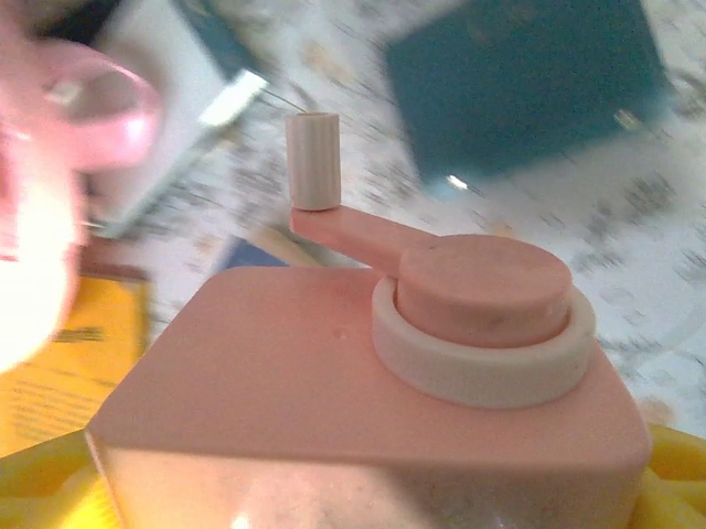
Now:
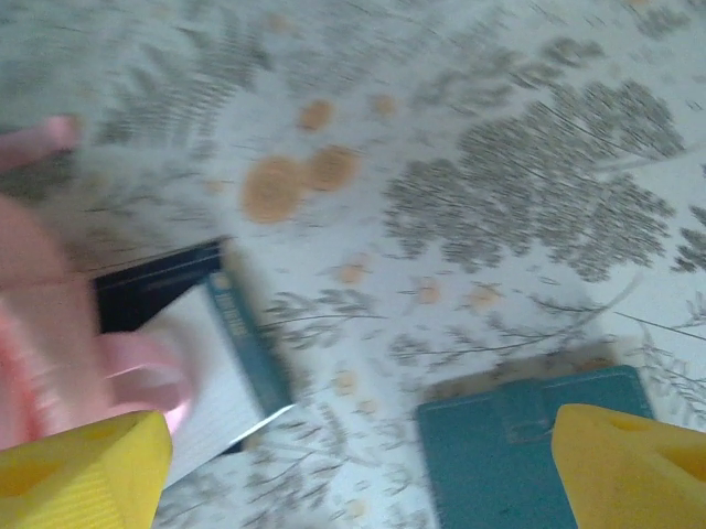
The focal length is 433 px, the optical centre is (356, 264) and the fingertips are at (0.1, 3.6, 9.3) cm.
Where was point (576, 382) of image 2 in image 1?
out of view
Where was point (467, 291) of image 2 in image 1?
out of view
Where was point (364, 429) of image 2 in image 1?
[337, 95]
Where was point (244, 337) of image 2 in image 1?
[204, 18]
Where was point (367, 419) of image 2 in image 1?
[339, 85]
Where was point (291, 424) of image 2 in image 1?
[265, 111]
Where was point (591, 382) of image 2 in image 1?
out of view
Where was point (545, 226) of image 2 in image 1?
out of view
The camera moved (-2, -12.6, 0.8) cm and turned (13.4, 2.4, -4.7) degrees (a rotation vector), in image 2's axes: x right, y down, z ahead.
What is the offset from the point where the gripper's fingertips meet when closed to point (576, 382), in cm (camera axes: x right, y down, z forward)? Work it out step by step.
Match in image 1: out of view, so can't triangulate
Depth by eye ≈ 19.3 cm
Right of the camera ≈ 9.9 cm
Down from the camera ≈ 5.4 cm
Offset = (right, down, depth) - fingertips = (9.9, 5.4, 19.3) - (0.1, 3.6, 9.3) = (9.8, 1.8, 10.0) cm
Would closing now pinch that exact spot? no
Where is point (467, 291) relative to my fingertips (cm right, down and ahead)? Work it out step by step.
Match in image 1: out of view, so can't triangulate
Depth by eye ≈ 23.2 cm
Right of the camera = (x - centre x) · depth / focal length = (467 - 356) · 23.2 / 433 = 5.9 cm
Down from the camera = (y - centre y) · depth / focal length = (291 - 264) · 23.2 / 433 = 1.4 cm
Offset = (right, down, depth) - fingertips = (5.9, 1.4, 23.2) - (0.1, 3.6, 9.3) = (5.8, -2.2, 13.9) cm
Would closing now pinch that exact spot? no
